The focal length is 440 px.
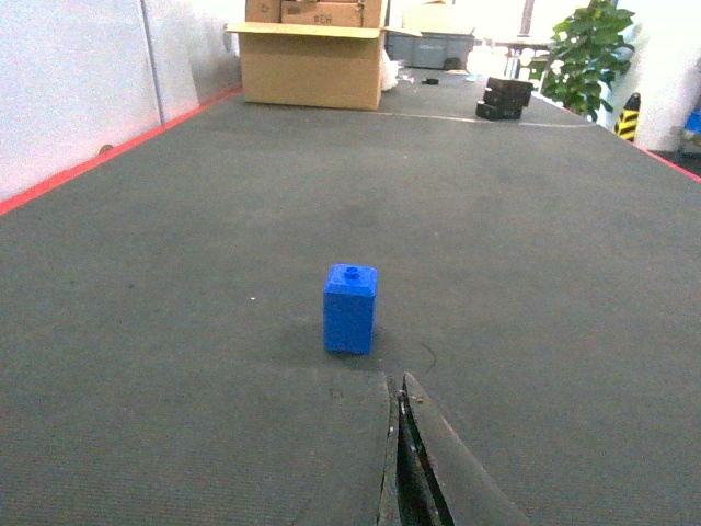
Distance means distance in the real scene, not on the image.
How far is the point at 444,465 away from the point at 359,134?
46.72 inches

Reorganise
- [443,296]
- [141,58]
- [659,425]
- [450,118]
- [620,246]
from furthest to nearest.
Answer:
[450,118], [141,58], [620,246], [443,296], [659,425]

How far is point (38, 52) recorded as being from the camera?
0.775m

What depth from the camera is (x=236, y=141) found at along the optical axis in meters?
1.067

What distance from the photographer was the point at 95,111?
93.3 centimetres

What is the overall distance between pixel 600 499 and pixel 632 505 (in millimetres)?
20

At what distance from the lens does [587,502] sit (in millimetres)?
300

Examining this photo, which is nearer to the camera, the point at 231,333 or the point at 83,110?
the point at 231,333

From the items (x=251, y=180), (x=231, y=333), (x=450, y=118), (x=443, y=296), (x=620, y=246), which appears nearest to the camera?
(x=231, y=333)

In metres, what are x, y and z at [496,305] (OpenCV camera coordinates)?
(0.155, 0.036, 0.501)

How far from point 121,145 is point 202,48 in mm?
607

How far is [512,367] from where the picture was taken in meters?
0.412

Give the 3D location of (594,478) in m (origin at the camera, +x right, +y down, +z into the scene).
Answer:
(0.168, 0.147, 0.315)

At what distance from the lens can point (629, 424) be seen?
0.358 metres

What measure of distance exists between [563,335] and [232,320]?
343mm

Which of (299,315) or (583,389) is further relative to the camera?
(299,315)

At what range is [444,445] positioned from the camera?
7.4 cm

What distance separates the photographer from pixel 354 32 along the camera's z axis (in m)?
1.312

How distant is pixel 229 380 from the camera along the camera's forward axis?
384 mm

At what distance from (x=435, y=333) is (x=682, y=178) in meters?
0.877

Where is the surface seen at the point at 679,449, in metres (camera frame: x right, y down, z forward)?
(0.246, 0.136, 0.338)

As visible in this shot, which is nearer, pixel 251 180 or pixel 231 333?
pixel 231 333

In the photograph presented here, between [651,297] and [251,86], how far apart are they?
1.334 meters
